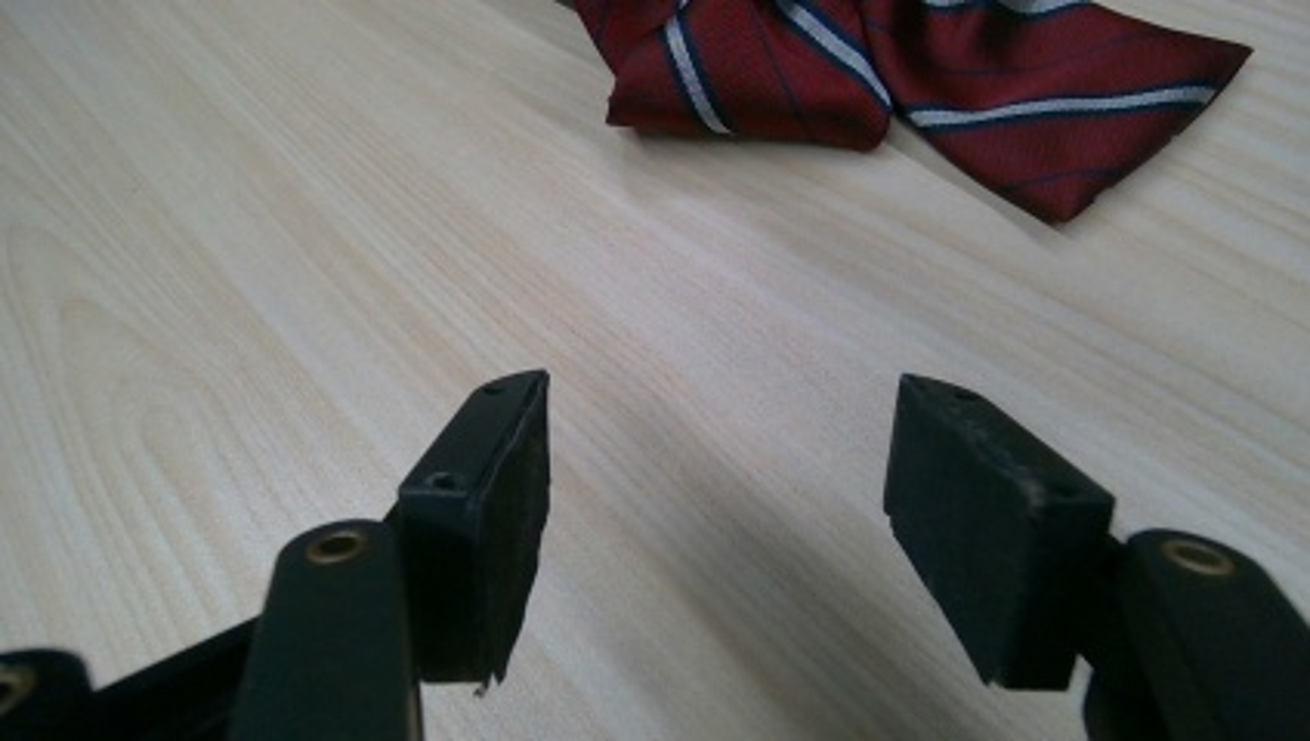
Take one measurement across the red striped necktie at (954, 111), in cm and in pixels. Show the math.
True size ≈ 12.9 cm
Edge pixels: (610, 111), (1197, 111)
Apparent size = 1197 - 610 = 587 px
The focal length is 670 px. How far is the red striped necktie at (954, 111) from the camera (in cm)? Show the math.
Distance = focal length * true size / apparent size = 670 * 12.9 / 587 = 14.7 cm
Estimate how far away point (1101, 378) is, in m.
0.130
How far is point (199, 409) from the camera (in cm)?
16.3
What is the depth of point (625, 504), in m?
0.137
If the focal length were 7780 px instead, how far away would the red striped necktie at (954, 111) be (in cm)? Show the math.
Distance = focal length * true size / apparent size = 7780 * 12.9 / 587 = 171.0 cm
